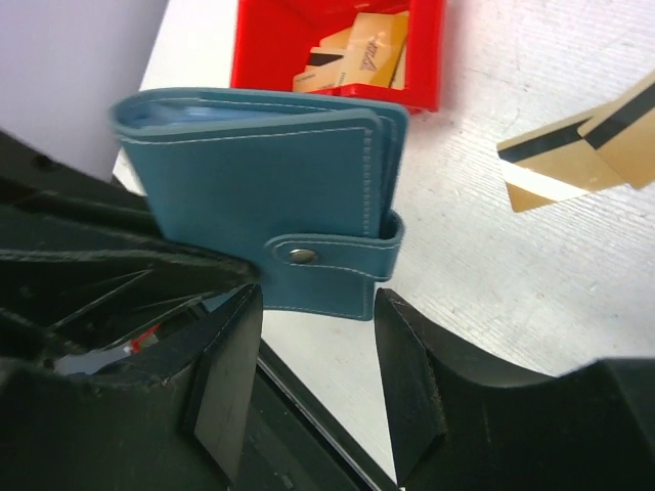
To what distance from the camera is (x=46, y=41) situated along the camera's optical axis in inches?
21.89

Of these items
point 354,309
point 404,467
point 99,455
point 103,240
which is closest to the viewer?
point 99,455

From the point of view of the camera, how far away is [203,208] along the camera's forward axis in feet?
0.416

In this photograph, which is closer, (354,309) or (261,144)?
(261,144)

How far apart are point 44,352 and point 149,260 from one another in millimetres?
64

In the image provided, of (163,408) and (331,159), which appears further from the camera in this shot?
(331,159)

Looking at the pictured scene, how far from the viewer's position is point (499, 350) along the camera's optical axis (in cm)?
28.6

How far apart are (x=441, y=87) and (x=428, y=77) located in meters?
0.036

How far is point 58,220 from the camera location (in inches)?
5.29

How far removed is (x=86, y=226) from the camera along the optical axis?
0.137 meters

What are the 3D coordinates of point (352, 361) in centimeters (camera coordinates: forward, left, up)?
(36.1, -2.4, -10.5)

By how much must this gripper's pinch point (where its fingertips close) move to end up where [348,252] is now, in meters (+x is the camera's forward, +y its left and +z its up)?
(-0.013, -0.011, 0.016)

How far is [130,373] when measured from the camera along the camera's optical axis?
6.7 centimetres

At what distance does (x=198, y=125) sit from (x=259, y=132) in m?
0.016

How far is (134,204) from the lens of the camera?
147mm

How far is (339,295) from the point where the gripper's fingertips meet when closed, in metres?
0.015

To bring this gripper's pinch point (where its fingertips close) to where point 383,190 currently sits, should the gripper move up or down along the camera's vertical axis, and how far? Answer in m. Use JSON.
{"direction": "up", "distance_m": 0.035}

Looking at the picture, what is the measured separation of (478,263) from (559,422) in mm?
274

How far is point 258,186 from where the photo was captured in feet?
0.386

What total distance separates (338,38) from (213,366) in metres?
0.378

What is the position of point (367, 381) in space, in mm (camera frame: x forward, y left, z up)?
(350, -37, -119)

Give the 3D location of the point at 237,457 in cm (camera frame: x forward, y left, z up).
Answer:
(10.8, 2.4, -5.8)

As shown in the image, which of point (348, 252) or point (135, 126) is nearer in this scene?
point (135, 126)

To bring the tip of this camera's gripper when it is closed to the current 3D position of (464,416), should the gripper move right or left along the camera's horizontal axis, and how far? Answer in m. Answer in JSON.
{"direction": "right", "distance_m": 0.023}

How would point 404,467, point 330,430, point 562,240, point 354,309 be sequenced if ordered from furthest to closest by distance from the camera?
point 330,430, point 562,240, point 354,309, point 404,467

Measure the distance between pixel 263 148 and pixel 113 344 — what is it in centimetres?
11.2

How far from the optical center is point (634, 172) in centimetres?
24.5
